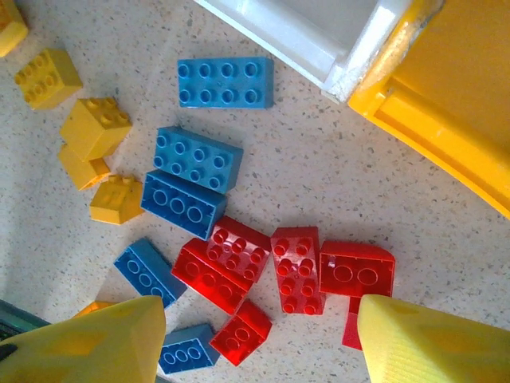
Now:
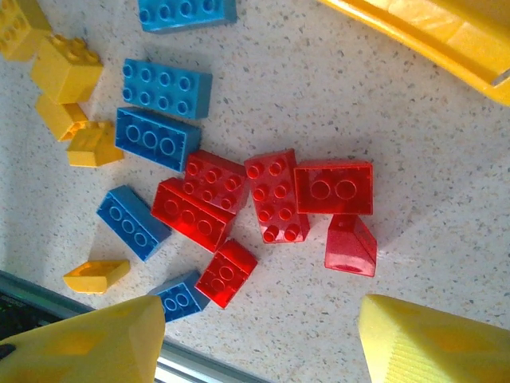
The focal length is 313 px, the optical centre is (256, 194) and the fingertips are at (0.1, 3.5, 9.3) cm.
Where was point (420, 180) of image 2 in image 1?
[435, 270]
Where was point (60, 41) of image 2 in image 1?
[93, 104]
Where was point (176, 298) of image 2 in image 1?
[188, 351]
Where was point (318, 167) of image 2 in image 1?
[343, 254]
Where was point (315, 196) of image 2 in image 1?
[338, 279]
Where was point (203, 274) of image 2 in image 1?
[219, 333]
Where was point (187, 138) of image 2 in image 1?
[216, 210]
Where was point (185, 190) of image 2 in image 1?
[208, 256]
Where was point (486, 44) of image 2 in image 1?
out of view
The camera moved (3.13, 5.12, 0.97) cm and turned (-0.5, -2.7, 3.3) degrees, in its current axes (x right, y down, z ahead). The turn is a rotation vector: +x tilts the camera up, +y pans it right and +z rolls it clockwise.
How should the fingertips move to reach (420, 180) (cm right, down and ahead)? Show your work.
Match in image 1: (435, 270)
Lens distortion: small
Corrected for the turn = (435, 270) rotated by (0.5, 2.7, -3.3) degrees = (459, 258)
Parallax in y = 258 - 180 = 78 px
Pixels from centre = 258 - 194 = 64 px
Depth = (focal length * move down - pixels from centre * move ahead) / parallax = (313 * 5.12 - 64 * 0.97) / 78 = (1602.56 - 62.08) / 78 = 1540.48 / 78 = 19.7 cm
Right of the camera = (x - centre x) * depth / focal length = (420 - 256) * 19.7 / 313 = 10.3 cm
Down from the camera = (y - centre y) * depth / focal length = (180 - 194) * 19.7 / 313 = -0.9 cm
From the fingertips = (right, down, depth) - fingertips = (10.3, -0.9, 19.7) - (0.1, 3.5, 9.3) = (10.2, -4.4, 10.4) cm
Between the fingers? no
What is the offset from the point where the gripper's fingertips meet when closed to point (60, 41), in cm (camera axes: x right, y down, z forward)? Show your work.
Match in image 1: (93, 104)
Lens distortion: small
Corrected for the turn = (93, 104) rotated by (0.5, 2.7, -3.3) degrees = (106, 112)
Parallax in y = 112 - 41 = 71 px
Pixels from centre = 112 - 194 = -82 px
Depth = (focal length * move down - pixels from centre * move ahead) / parallax = (313 * 5.12 - (-82) * 0.97) / 71 = (1602.56 - (-79.54)) / 71 = 1682.1 / 71 = 23.7 cm
Right of the camera: about -15.1 cm
Down from the camera: about -11.8 cm
From the fingertips = (right, down, depth) - fingertips = (-15.1, -11.8, 23.7) - (0.1, 3.5, 9.3) = (-15.2, -15.3, 14.4) cm
Between the fingers? no
